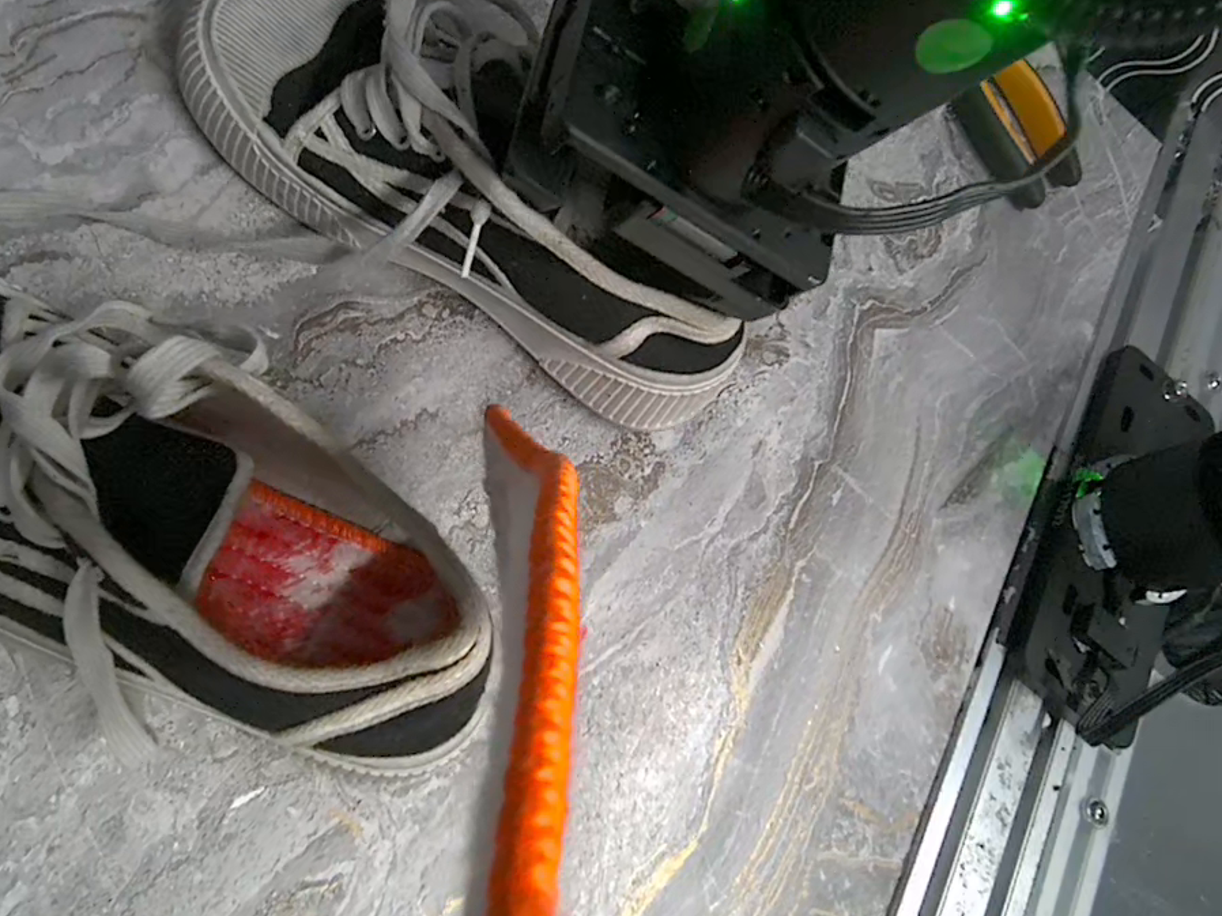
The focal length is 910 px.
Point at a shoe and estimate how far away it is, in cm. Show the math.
Pixel: (75, 481)
Opposite edges: (78, 669), (177, 326)
Span in the image = sqrt((177 - 78)**2 + (669 - 326)**2) = 357 px
True span ~ 8.8 cm
Depth = focal length * true span / span in the image = 910 * 8.8 / 357 = 22.4 cm
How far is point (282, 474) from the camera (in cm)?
27.9
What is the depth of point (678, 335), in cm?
34.9
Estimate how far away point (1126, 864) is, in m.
0.414
